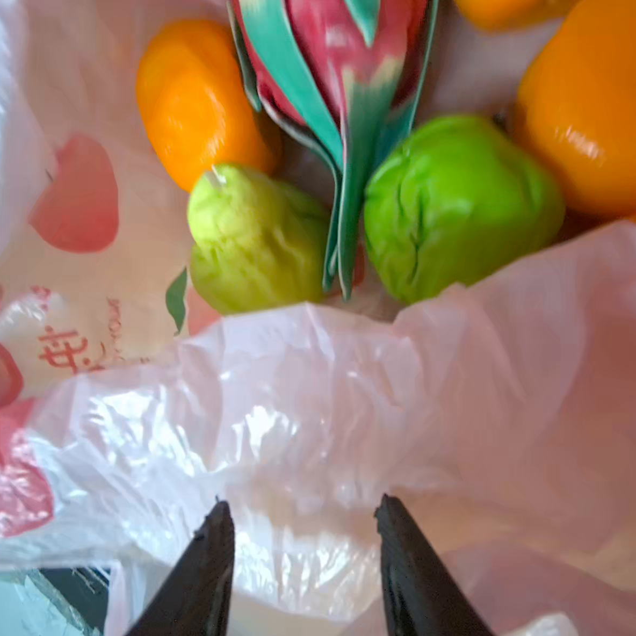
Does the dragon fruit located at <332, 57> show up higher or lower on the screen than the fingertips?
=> higher
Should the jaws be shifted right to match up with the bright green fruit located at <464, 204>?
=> yes
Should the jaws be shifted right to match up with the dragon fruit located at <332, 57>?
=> yes
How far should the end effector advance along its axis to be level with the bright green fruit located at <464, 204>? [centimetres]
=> 6 cm
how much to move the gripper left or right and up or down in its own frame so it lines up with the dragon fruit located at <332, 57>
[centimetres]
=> right 1 cm; up 10 cm
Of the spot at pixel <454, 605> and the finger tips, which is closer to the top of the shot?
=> the finger tips
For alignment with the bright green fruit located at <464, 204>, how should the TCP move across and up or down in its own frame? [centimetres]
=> right 5 cm; up 6 cm
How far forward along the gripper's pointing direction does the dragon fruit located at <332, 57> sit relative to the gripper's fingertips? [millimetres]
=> 85 mm
